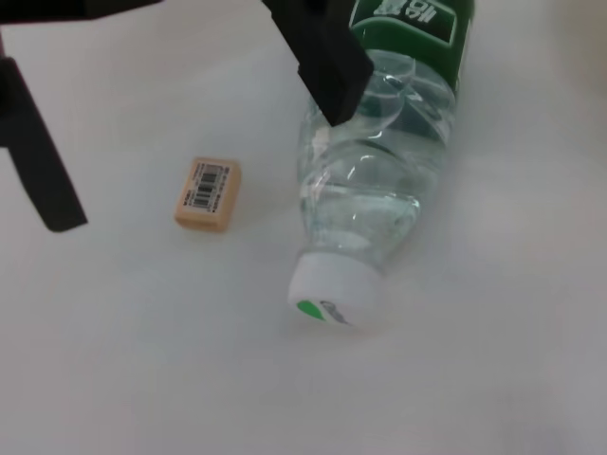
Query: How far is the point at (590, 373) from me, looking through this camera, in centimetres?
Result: 21.2 cm.
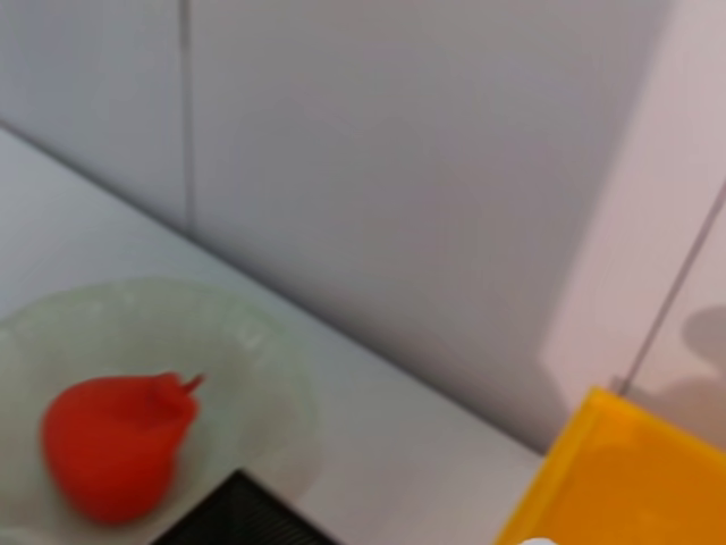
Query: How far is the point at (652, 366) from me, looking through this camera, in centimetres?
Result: 41.4 cm.
